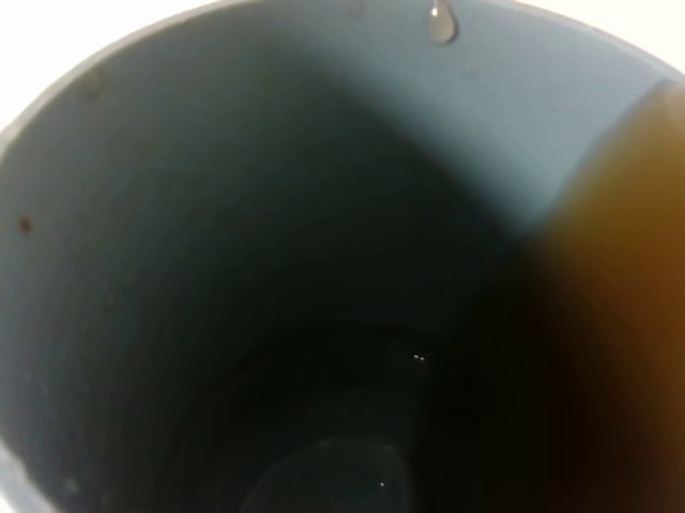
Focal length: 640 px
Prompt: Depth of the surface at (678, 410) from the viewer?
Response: approximately 9.5 cm

